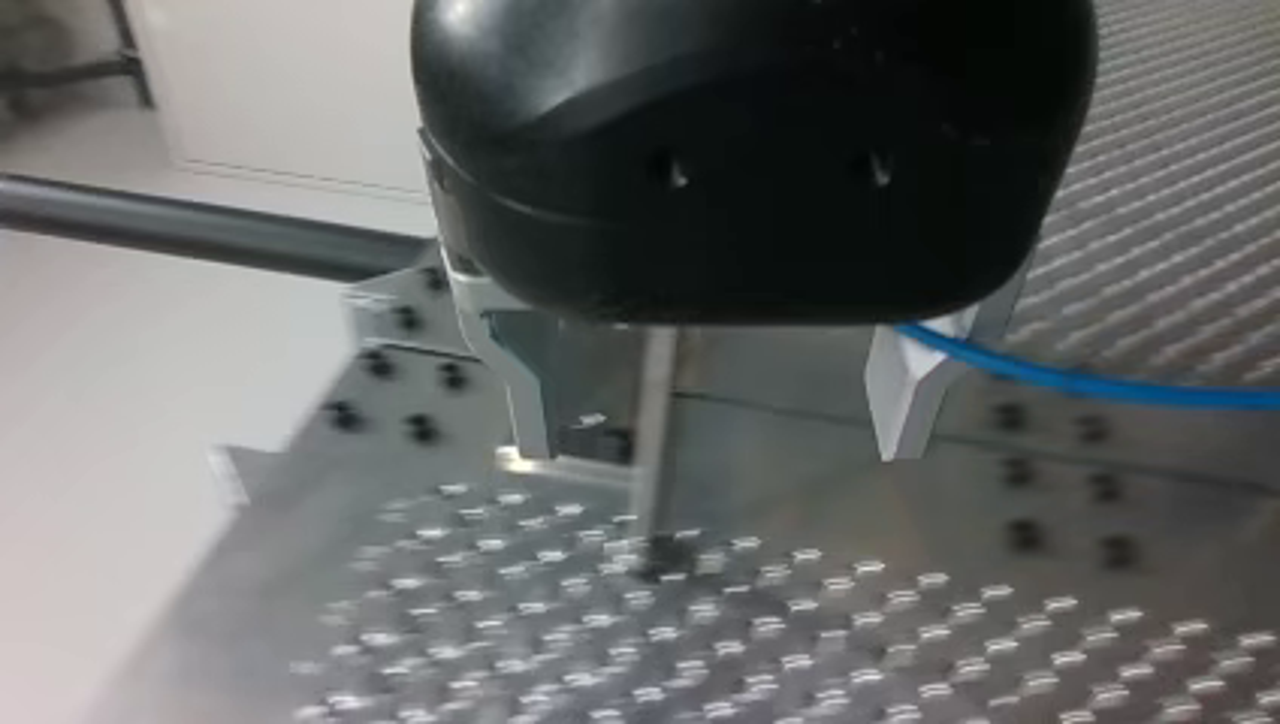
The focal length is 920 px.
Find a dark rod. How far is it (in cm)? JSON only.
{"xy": [188, 230], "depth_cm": 47.7}
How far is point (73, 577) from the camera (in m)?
1.104
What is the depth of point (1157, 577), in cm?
30.0
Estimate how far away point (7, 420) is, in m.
1.283
